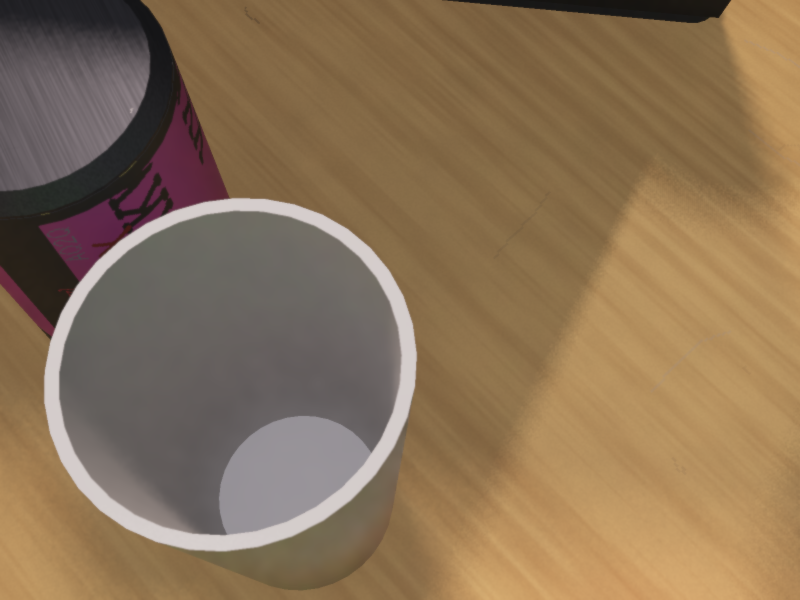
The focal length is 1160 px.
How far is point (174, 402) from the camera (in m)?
0.30
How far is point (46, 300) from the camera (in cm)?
29.0
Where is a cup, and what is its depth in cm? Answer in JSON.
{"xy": [238, 389], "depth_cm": 32.0}
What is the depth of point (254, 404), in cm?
33.2
